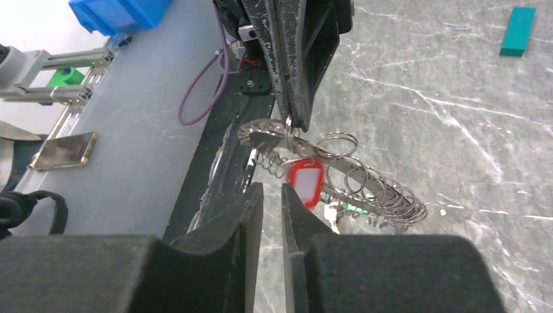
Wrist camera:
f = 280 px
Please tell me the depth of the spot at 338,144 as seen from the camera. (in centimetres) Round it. ~40 centimetres
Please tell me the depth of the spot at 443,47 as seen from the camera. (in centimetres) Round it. ~41 centimetres
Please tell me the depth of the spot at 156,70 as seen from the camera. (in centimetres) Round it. ~64 centimetres
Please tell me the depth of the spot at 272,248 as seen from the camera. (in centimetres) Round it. ~37 centimetres
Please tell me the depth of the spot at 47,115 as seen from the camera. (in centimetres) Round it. ~74 centimetres
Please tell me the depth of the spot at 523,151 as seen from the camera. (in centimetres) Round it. ~32 centimetres
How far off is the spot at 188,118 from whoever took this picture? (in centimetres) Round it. ~53 centimetres
